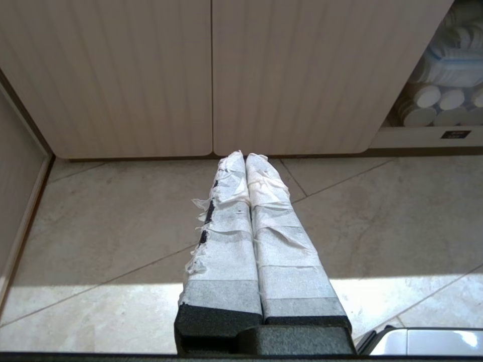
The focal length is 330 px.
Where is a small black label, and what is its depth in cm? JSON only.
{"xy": [452, 134], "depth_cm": 89.4}
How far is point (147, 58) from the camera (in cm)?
65.1
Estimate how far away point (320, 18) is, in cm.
59.3
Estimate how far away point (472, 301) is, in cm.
73.8
